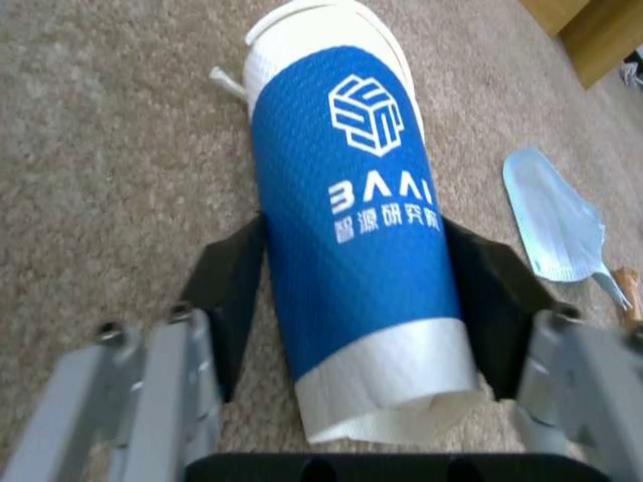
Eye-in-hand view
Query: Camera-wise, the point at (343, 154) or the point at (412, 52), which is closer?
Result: The point at (343, 154).
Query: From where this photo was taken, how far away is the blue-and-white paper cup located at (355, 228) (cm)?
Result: 10.5 cm.
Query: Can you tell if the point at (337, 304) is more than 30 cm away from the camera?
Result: No.
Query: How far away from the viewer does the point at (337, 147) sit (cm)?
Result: 11.3 cm.
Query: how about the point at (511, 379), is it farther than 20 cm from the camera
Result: No.
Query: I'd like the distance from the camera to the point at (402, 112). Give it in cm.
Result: 12.6 cm.
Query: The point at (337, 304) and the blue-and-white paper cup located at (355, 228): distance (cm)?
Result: 1.9 cm.
